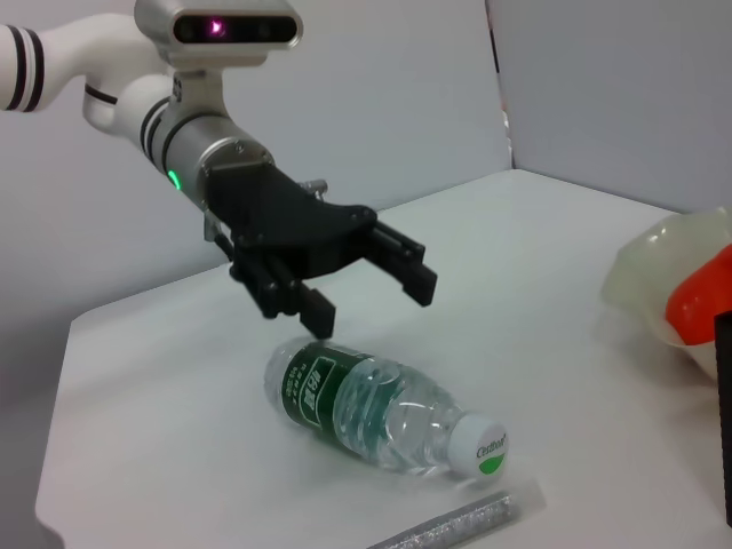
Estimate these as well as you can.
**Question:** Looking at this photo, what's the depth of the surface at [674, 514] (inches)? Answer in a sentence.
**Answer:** The camera sees the surface at [674, 514] at a depth of 13.3 in.

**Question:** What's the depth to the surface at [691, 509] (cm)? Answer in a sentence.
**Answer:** The estimated depth of the surface at [691, 509] from the camera is 33.7 cm.

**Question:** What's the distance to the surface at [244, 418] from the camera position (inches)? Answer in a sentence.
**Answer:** From the viewpoint of this photo, the surface at [244, 418] is 20.2 in away.

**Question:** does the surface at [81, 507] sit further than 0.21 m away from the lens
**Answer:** yes

